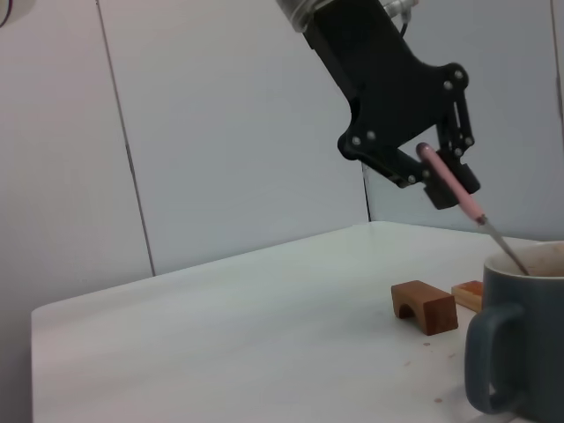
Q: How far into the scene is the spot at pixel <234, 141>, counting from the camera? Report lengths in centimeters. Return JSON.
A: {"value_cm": 87.3}
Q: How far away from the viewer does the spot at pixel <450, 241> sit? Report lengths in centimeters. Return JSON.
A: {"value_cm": 76.2}
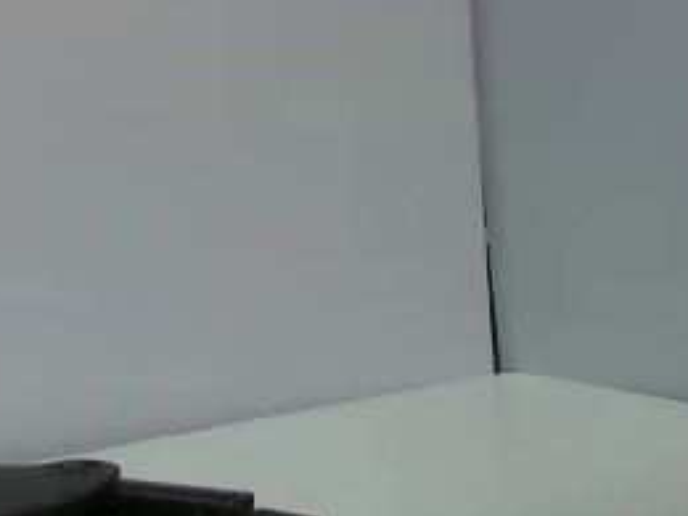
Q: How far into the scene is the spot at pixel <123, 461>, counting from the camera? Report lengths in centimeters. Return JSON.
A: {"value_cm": 83.0}
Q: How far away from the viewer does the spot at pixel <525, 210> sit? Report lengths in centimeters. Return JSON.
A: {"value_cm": 94.2}
